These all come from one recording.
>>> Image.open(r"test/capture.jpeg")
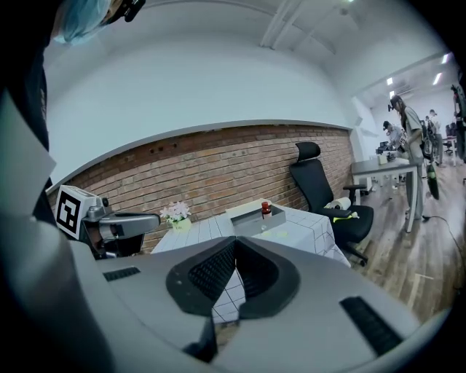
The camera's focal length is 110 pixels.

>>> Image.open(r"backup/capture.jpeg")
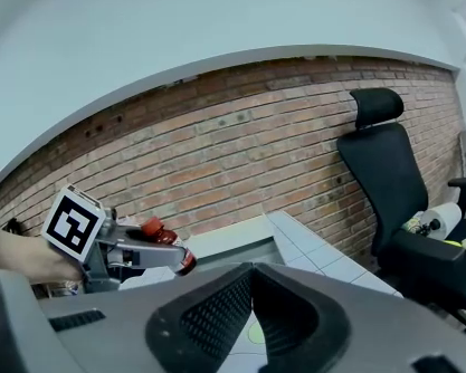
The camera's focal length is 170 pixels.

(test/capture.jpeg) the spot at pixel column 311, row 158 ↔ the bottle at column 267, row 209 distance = 99.6 cm
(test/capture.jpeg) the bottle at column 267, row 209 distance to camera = 49.0 cm
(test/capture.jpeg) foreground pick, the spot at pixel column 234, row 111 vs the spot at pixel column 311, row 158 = the spot at pixel column 234, row 111
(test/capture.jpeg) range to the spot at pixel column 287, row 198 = 104.9 cm
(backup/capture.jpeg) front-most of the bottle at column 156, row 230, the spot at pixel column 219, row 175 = the bottle at column 156, row 230
